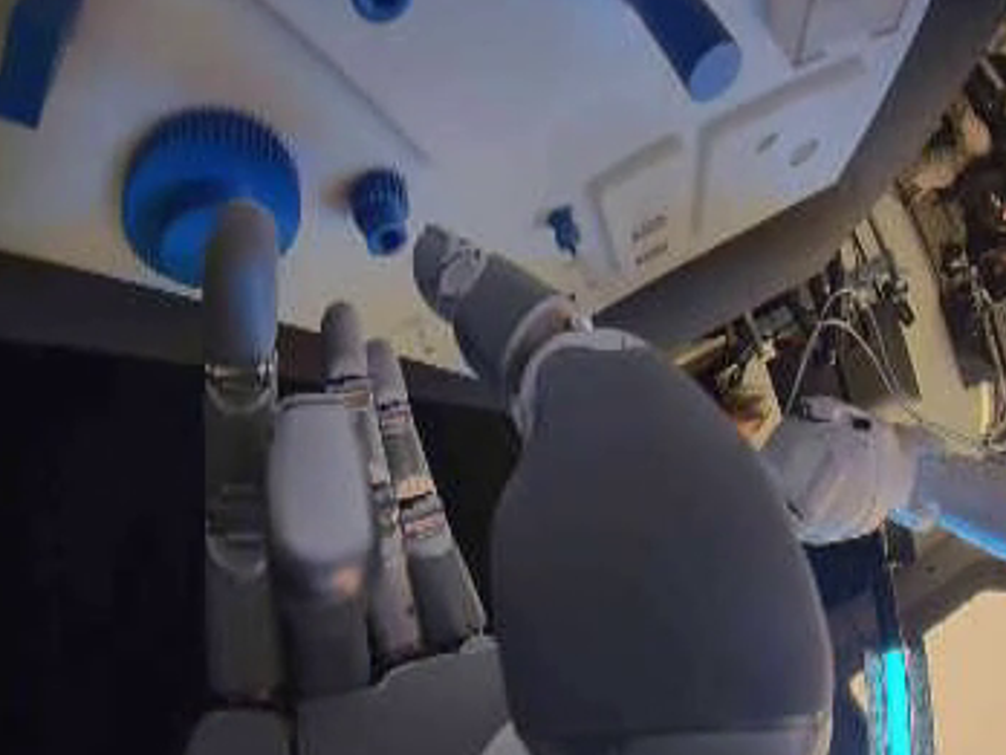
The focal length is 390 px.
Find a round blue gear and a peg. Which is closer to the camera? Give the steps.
Round blue gear: at (212, 189), depth ≈ 9.1 cm
Peg: at (377, 206), depth ≈ 13.0 cm
Depths: 9.1 < 13.0
Answer: round blue gear
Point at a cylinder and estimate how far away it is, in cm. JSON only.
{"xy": [680, 18], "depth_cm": 7.1}
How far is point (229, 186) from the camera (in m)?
0.095
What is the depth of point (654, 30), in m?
0.080
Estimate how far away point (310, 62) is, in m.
0.080
